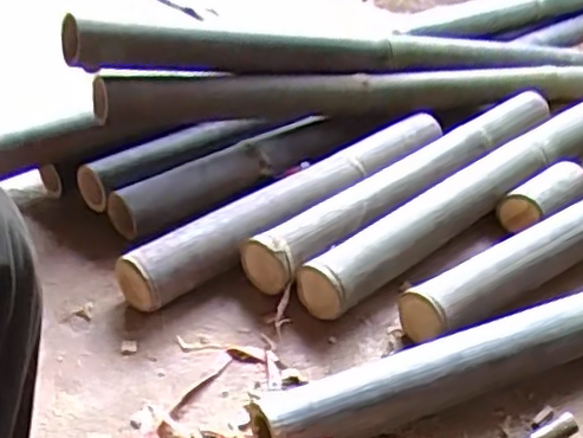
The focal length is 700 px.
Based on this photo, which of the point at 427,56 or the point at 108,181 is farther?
the point at 427,56

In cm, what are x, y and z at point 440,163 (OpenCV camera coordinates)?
(22.6, -8.1, 108.6)

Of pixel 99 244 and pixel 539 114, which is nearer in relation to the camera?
pixel 99 244

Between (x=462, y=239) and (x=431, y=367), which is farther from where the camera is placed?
(x=462, y=239)

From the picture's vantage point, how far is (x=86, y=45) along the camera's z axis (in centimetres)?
89.6

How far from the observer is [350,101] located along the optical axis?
44.66 inches

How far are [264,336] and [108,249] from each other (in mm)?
245

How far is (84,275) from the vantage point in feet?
2.955

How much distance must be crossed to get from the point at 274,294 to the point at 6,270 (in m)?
0.584

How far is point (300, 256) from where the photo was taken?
34.75 inches

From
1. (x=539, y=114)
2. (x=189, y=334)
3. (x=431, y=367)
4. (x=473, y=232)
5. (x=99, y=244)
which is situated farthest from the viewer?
(x=539, y=114)

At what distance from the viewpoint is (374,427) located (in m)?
0.700

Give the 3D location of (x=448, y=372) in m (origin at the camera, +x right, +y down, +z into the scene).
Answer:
(0.169, 0.166, 0.748)

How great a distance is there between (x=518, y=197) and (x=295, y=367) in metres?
0.458

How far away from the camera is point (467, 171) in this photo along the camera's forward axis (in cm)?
107.9

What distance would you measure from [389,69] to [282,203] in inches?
13.76

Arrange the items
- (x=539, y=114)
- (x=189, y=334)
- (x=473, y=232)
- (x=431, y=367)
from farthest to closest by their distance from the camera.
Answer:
(x=539, y=114) > (x=473, y=232) > (x=189, y=334) > (x=431, y=367)

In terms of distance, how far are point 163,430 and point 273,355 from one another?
0.163 meters

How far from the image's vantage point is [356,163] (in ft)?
3.510

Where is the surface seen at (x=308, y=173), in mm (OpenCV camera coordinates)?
(23, -64, 1032)

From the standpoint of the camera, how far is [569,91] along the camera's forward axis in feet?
4.601

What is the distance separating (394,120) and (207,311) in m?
0.485

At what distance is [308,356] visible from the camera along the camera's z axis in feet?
2.732
